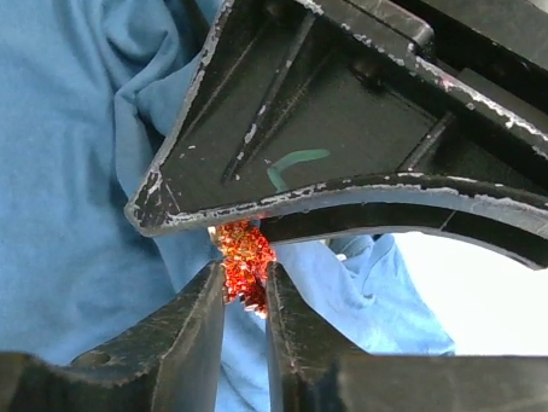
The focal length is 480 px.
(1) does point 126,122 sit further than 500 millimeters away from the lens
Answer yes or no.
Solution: No
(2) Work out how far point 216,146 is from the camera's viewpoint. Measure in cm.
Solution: Approximately 13.1 centimeters
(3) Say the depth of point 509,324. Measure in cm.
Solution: Approximately 58.9 centimeters
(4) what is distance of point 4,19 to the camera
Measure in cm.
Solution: Approximately 22.8 centimeters
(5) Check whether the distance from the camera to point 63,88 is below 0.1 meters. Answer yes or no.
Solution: No
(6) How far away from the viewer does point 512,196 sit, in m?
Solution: Approximately 0.090 meters
